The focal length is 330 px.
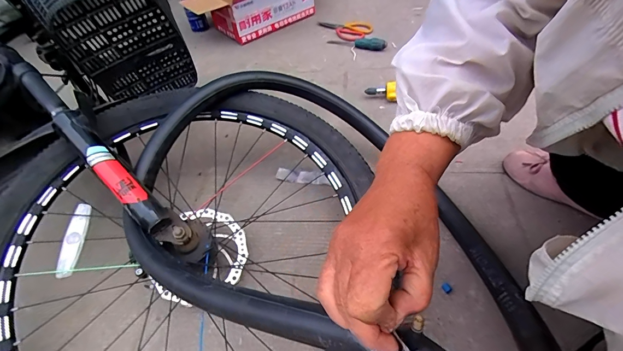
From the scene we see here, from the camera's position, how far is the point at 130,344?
1.623ft

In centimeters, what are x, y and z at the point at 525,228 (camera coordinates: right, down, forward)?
(35.3, 8.8, 54.3)

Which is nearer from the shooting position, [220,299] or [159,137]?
[220,299]

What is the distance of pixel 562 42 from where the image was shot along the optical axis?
0.232m

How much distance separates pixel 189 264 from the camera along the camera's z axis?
0.459 metres

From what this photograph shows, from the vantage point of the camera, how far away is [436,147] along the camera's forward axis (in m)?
0.267

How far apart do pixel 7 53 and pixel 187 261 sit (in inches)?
20.99

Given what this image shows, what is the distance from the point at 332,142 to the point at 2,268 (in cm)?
51.0

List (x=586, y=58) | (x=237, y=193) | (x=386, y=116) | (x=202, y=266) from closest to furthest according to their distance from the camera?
(x=586, y=58), (x=202, y=266), (x=237, y=193), (x=386, y=116)

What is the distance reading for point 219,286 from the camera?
0.351m

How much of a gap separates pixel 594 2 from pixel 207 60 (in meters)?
0.971

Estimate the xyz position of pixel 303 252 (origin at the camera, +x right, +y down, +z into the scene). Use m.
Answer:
(-0.014, 0.132, 0.561)

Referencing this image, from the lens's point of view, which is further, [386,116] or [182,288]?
[386,116]

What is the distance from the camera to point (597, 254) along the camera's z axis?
183 mm

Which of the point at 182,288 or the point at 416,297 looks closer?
the point at 416,297

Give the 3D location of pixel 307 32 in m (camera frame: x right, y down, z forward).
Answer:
(-0.012, -0.471, 1.087)

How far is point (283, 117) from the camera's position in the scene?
1.950 ft

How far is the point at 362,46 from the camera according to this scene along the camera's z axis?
97.9 centimetres

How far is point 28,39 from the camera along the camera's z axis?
71.1 cm

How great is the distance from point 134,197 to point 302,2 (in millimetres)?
922

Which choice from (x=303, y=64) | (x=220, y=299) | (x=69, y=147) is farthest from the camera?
(x=303, y=64)

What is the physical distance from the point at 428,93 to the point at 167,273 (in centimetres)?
34.3

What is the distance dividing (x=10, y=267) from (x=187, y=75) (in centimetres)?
44.3
